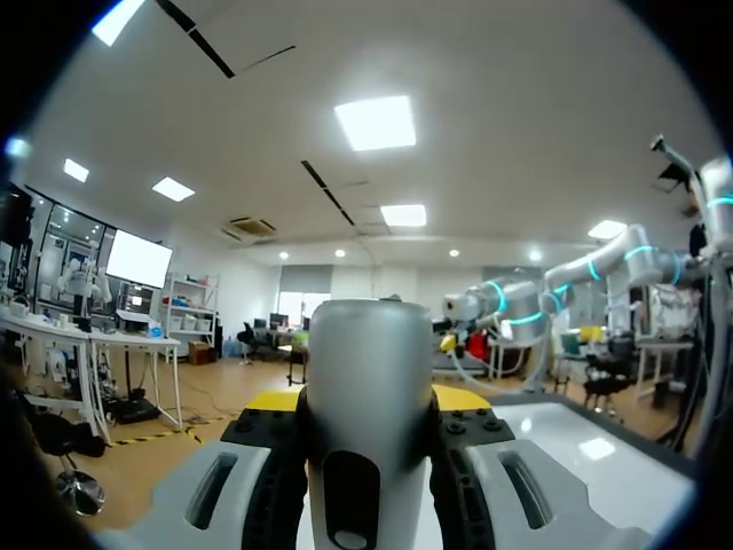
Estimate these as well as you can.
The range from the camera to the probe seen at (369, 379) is 0.074 m.
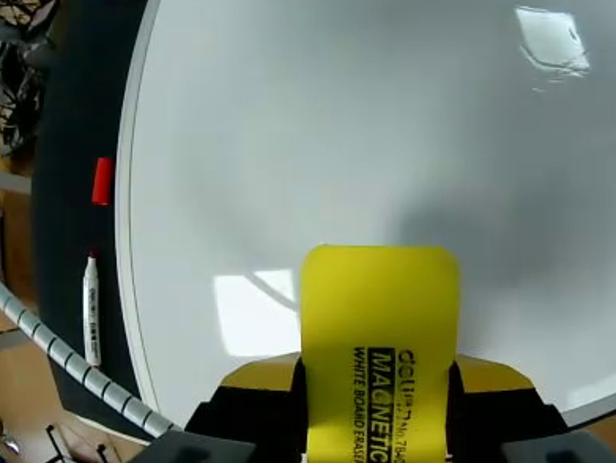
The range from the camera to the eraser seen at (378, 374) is 0.090 m.
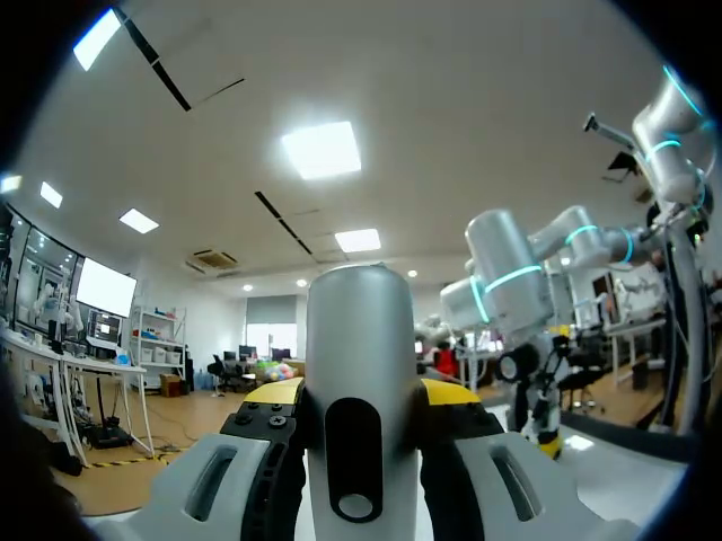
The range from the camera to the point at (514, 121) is 1.485 m.
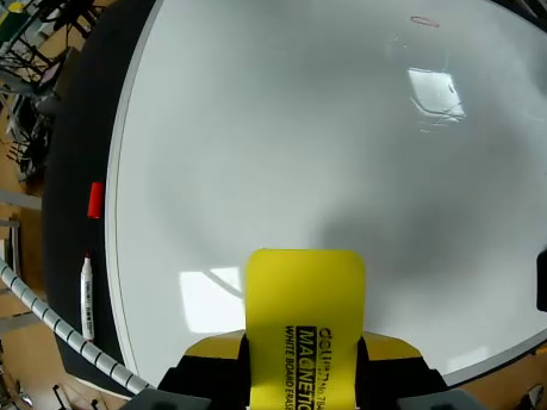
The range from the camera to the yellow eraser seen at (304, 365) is 0.082 m.
